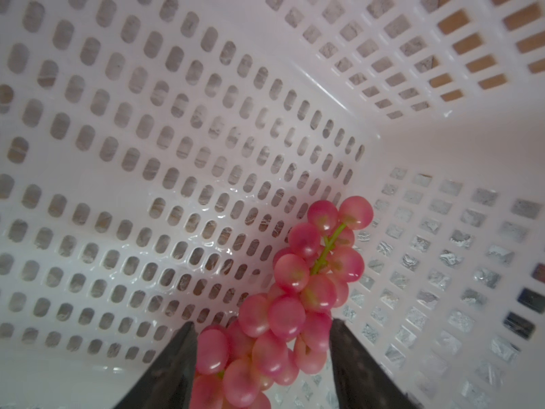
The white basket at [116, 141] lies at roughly 10.2 cm from the camera.
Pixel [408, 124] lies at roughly 13.0 cm from the camera.
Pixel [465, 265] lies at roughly 10.8 cm from the camera.
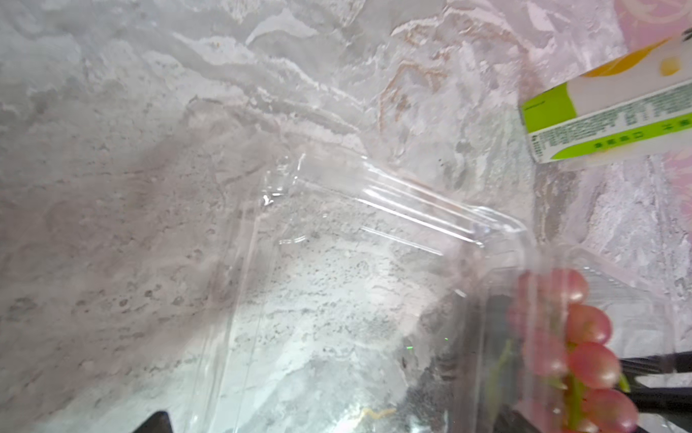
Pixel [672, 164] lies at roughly 43.8 cm from the camera.
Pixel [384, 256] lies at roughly 17.8 cm from the camera.
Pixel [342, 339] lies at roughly 15.9 cm from the camera.
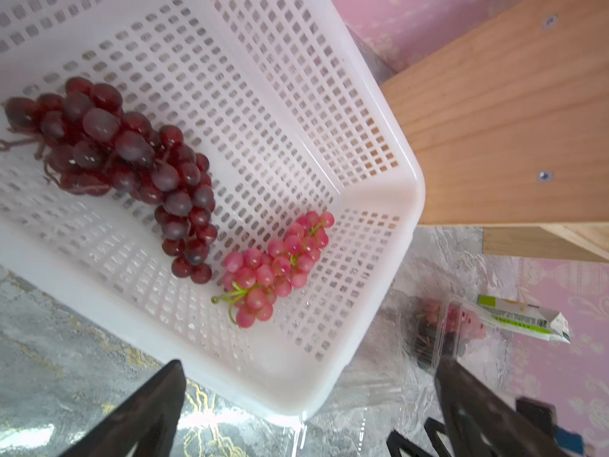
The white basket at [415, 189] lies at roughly 28.0 cm from the camera.
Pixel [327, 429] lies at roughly 34.3 cm from the camera.
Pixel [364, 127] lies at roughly 26.7 cm from the camera.
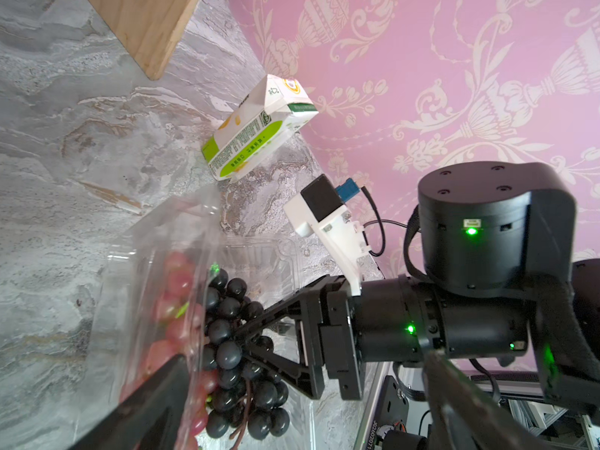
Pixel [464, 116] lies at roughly 39.8 cm from the camera.
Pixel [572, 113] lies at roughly 33.7 cm from the camera.
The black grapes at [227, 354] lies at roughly 20.8 cm from the camera.
